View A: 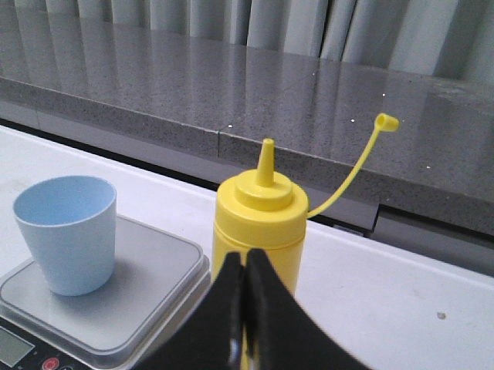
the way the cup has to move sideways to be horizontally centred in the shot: right.
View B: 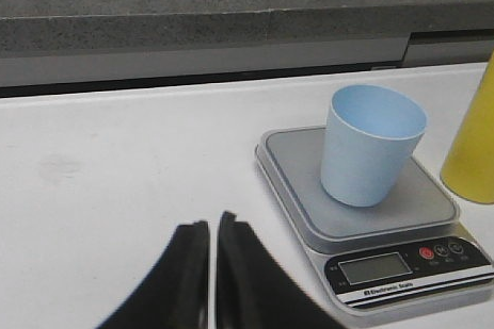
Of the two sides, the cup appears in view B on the right.
